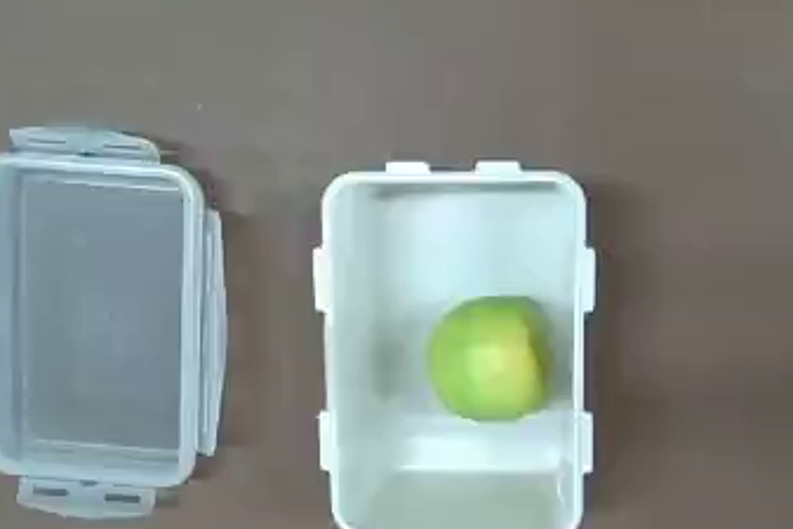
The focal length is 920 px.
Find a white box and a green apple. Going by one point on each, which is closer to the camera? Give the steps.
White box: at (420, 238), depth ≈ 62.3 cm
Green apple: at (488, 365), depth ≈ 56.2 cm
Compare the depths: 56.2 < 62.3
Closer to the camera: green apple
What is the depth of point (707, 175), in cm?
61.6
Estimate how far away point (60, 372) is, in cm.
64.3
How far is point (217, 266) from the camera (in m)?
0.616
